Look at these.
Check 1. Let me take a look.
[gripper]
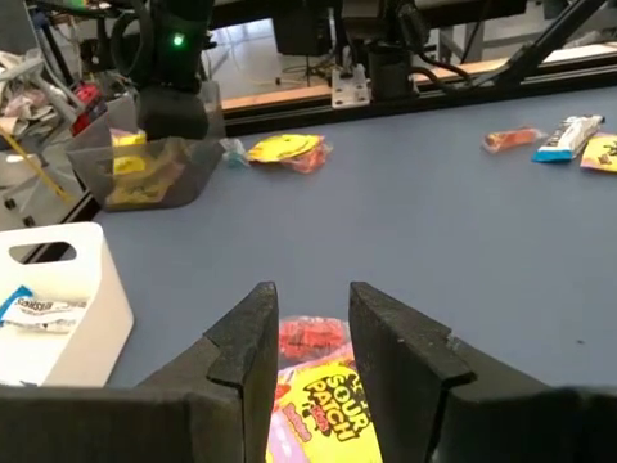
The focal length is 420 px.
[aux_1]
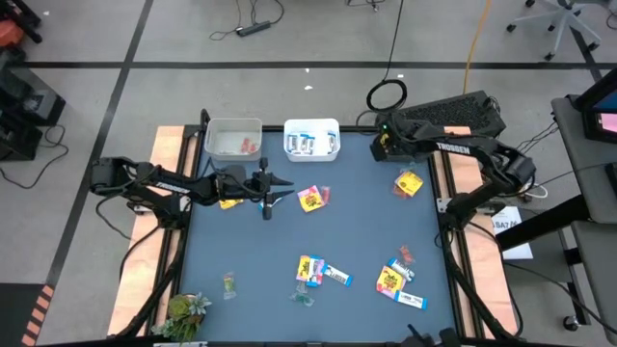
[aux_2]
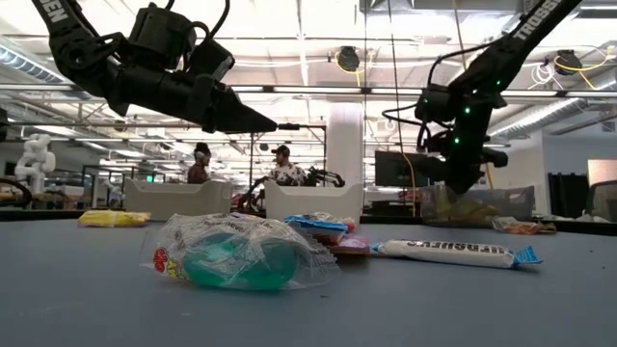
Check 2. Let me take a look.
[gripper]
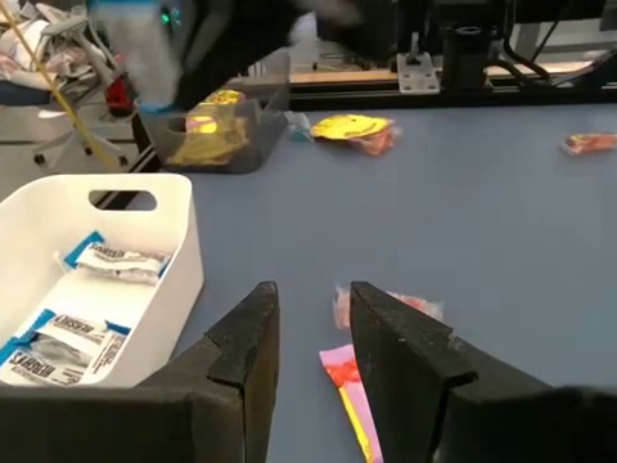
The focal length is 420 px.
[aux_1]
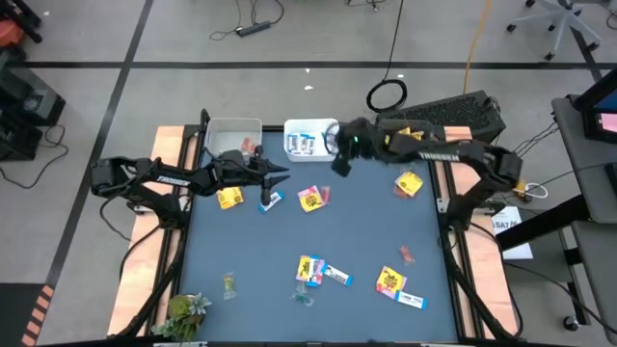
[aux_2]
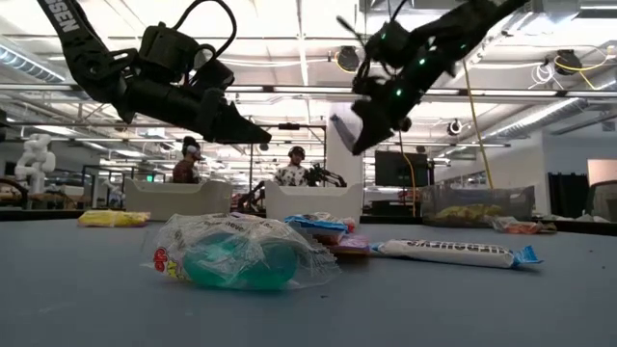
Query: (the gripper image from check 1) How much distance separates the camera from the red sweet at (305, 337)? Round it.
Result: ~27 centimeters
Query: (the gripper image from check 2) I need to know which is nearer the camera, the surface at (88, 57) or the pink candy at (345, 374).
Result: The pink candy at (345, 374)
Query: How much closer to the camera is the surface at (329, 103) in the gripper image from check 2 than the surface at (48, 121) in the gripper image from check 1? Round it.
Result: 149 centimeters
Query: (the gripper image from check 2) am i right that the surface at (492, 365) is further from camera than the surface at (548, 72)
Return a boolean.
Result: False
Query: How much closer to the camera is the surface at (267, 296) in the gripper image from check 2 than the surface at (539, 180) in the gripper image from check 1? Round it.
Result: 30 centimeters
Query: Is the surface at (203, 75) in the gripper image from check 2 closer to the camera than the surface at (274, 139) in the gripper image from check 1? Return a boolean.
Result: True
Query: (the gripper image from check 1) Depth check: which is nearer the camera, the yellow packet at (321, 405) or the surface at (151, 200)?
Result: The yellow packet at (321, 405)
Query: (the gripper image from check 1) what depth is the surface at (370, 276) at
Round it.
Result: ~32 centimeters
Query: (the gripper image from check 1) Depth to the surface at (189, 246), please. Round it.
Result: ~39 centimeters
